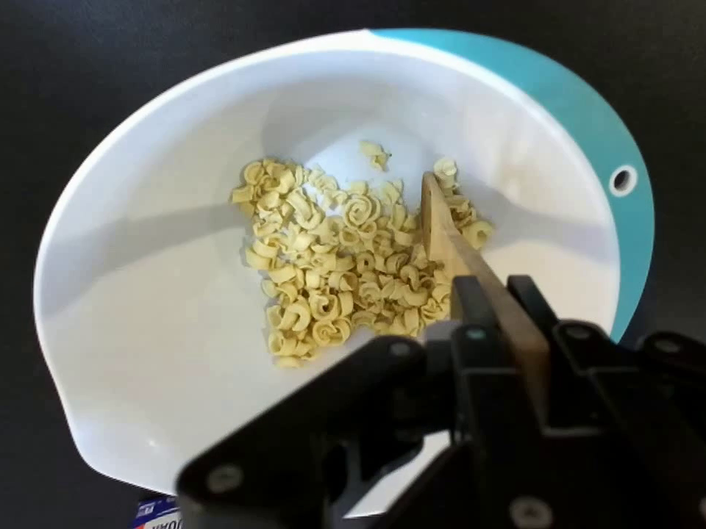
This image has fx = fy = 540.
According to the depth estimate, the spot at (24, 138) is 0.388m from the camera.
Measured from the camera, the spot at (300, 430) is 0.096m away.
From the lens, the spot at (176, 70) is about 0.367m away.
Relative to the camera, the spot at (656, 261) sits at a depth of 0.448m.
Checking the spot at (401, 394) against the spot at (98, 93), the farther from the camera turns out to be the spot at (98, 93).
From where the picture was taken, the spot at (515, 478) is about 0.074m away.
